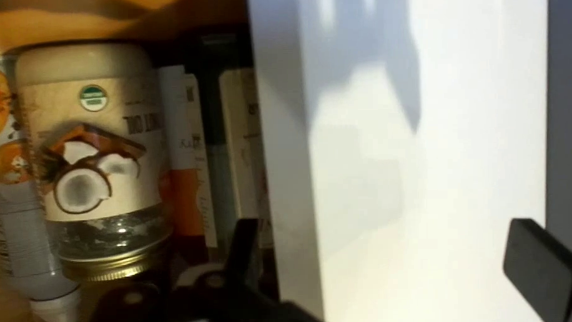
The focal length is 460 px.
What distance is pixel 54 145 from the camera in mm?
244

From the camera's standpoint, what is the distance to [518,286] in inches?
5.81

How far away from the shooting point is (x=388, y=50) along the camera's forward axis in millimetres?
172

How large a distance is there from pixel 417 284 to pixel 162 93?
0.18 m

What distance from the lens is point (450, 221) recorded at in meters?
0.23

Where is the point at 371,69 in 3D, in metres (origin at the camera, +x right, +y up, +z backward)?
(0.030, 0.033, -0.163)

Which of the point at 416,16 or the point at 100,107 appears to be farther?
the point at 100,107

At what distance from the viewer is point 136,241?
26.4cm

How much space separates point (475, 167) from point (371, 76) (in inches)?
4.61

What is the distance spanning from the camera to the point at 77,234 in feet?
0.84

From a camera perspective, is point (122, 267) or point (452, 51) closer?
point (452, 51)

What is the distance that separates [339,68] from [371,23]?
25mm

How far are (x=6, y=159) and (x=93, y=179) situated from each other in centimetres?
7.4

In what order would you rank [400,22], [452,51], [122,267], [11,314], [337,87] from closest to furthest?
[337,87], [400,22], [452,51], [122,267], [11,314]

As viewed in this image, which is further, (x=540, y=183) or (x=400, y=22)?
(x=540, y=183)

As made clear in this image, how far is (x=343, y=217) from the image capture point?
0.16m

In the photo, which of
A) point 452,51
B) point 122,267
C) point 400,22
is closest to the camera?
point 400,22

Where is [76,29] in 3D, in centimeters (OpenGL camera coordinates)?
(-9.6, 6.0, -21.4)

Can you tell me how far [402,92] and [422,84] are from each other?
1.8 centimetres

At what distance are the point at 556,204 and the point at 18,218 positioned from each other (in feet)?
1.29

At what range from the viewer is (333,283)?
154 mm

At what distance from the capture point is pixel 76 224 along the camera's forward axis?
0.831 feet

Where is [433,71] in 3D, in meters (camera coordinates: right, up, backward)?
(0.065, 0.039, -0.203)
